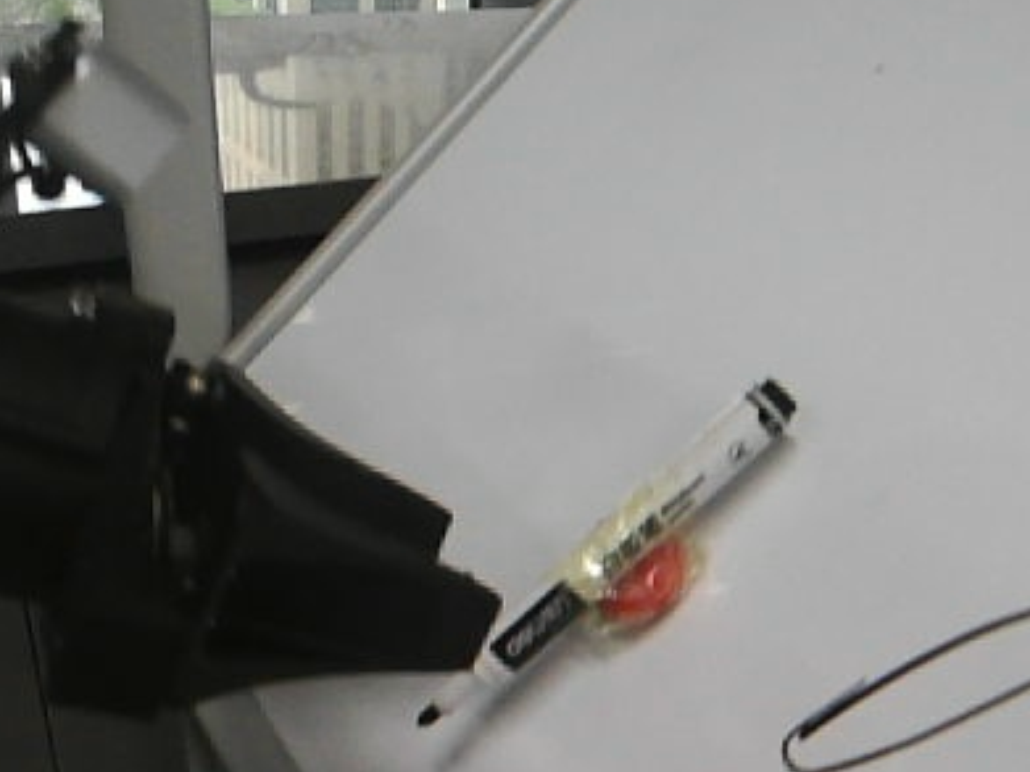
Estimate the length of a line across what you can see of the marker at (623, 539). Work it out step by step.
Real size ≈ 13.7 cm
Edges: (419, 725), (786, 392)
Size in the image = √((786 - 419)² + (725 - 392)²) = 496 px
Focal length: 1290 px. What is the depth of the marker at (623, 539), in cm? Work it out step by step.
Distance = focal length × real size / size in the image = 1290 × 13.7 / 496 = 35.6 cm
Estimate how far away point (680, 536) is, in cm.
37.0
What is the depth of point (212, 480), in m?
0.27
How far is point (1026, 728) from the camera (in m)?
0.29
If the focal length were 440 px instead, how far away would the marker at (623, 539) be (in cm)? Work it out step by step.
Distance = focal length × real size / size in the image = 440 × 13.7 / 496 = 12.2 cm
